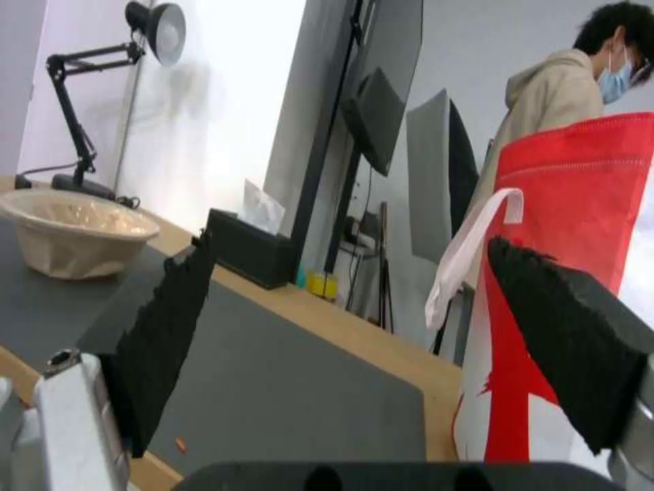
The camera's distance to the point at 304,253 comes out to 48.8 inches.
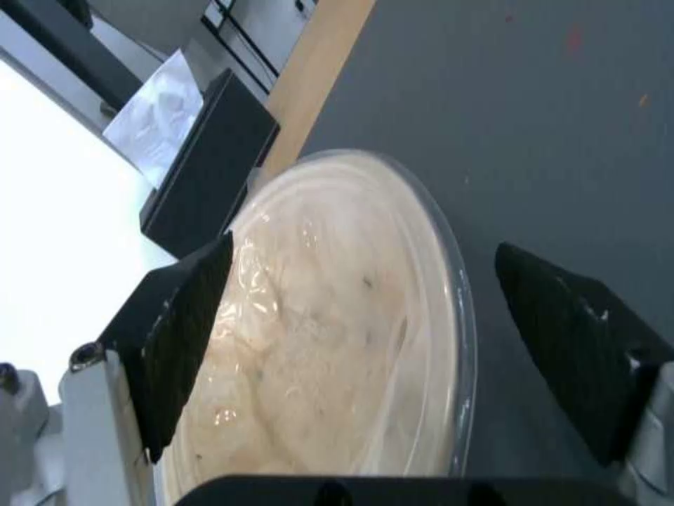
The camera's distance to the point at 547,67 comes out to 7.6 inches.
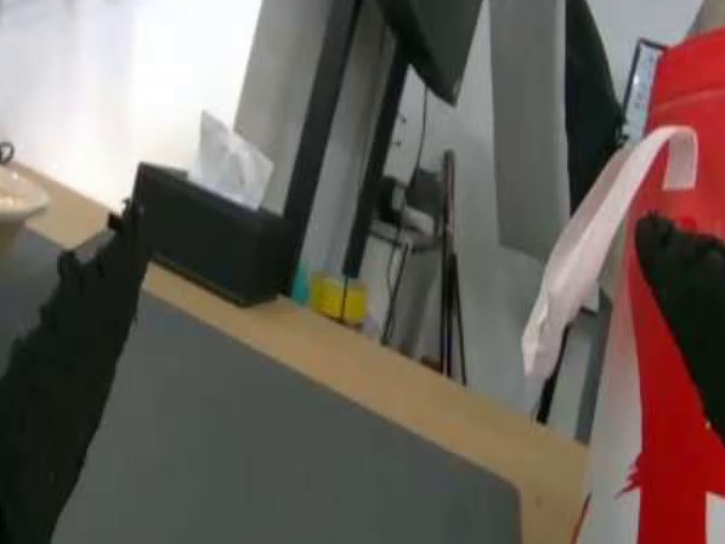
The camera's distance to the point at 47,187 comes out to 38.6 inches.
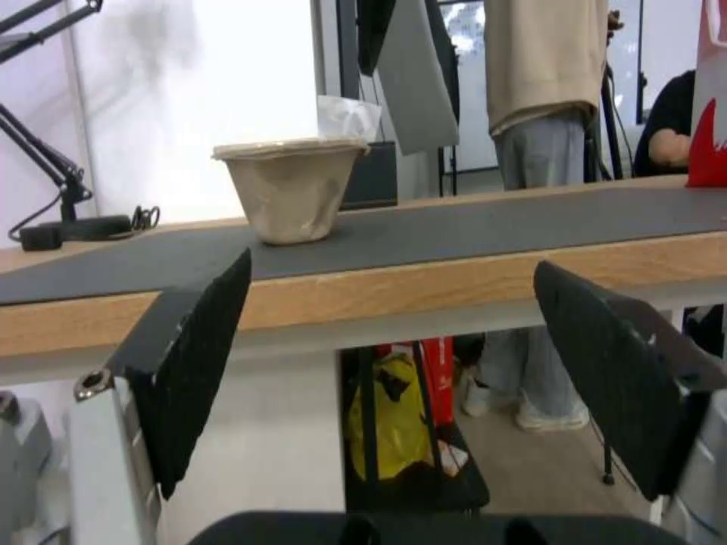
The camera's distance to the point at 344,33 comes out to 38.0 inches.
